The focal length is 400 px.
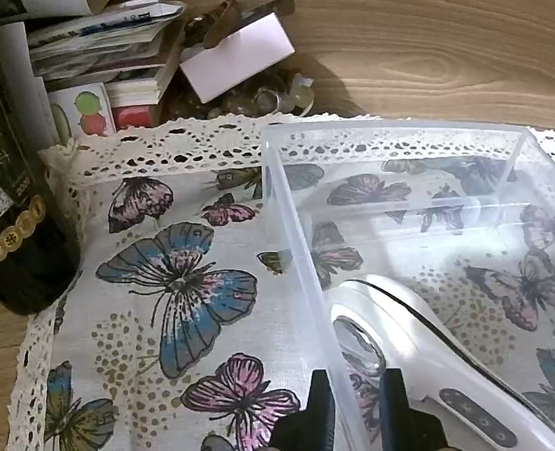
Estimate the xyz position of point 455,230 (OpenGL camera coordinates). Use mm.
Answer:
(117, -1, -242)

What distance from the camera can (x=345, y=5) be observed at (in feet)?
0.966

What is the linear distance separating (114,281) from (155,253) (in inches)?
1.17

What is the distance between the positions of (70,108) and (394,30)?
26.7cm

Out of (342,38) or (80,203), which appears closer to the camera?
(80,203)

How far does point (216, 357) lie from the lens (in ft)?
0.590

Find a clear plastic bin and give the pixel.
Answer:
(487, 138)

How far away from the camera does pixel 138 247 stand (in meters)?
0.228

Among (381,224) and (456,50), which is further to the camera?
(456,50)

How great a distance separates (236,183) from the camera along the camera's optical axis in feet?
0.852

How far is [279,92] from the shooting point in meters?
0.280

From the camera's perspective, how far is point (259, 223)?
24.3 centimetres

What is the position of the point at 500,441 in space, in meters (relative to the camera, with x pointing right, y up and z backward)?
(0.089, -0.087, -0.124)

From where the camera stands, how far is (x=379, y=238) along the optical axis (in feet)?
0.779

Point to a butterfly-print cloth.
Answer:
(165, 280)

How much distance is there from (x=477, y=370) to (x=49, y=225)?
0.236 meters

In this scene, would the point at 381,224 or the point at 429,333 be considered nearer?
the point at 429,333

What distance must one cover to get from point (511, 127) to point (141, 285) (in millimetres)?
234

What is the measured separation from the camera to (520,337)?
0.181m
